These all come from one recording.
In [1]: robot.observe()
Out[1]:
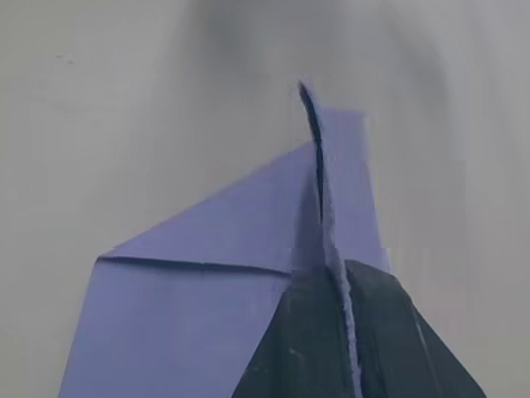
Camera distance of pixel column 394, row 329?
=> 6.9 cm
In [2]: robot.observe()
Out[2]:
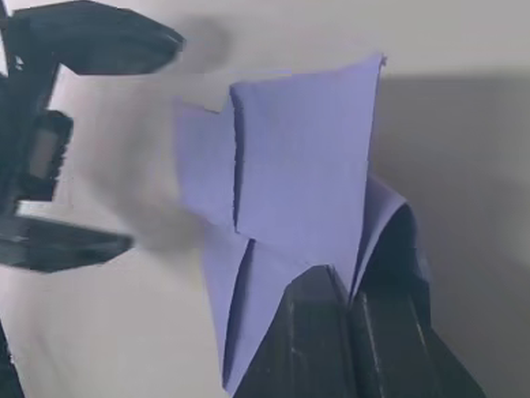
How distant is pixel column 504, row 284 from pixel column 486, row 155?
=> 2.6 cm
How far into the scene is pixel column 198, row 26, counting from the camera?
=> 22.5 cm
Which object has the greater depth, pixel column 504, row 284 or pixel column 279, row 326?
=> pixel column 504, row 284
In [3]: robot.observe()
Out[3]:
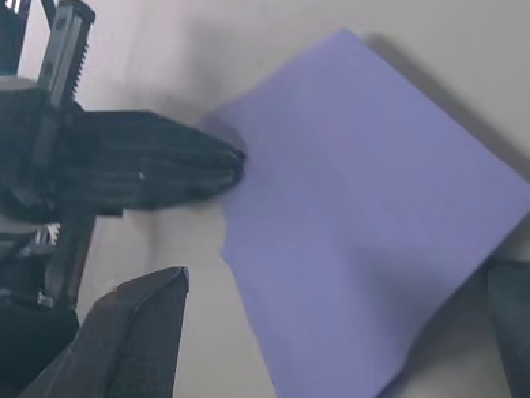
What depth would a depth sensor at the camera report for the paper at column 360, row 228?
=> 12.2 cm
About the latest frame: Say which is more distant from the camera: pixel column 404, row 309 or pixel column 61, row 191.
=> pixel column 61, row 191
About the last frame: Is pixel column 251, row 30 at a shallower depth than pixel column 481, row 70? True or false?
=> false
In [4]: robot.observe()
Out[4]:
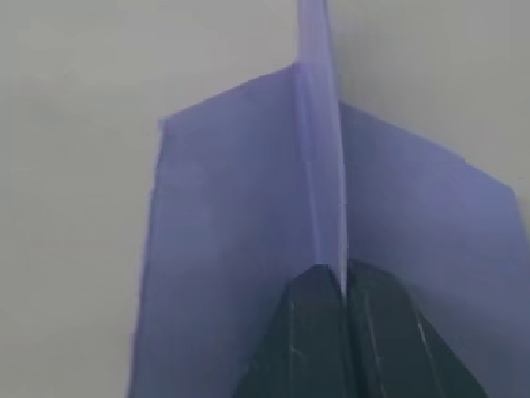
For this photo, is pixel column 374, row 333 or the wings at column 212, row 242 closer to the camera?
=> pixel column 374, row 333
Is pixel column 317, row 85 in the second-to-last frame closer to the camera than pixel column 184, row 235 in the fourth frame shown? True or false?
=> false
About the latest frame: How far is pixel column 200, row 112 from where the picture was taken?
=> 13.1 cm
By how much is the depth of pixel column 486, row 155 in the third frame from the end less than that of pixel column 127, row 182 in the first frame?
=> 4.9 cm
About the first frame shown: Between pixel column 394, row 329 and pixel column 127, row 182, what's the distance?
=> 10.3 cm
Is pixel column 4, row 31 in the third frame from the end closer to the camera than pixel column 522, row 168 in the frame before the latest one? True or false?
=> false
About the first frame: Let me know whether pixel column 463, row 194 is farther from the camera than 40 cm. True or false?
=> false
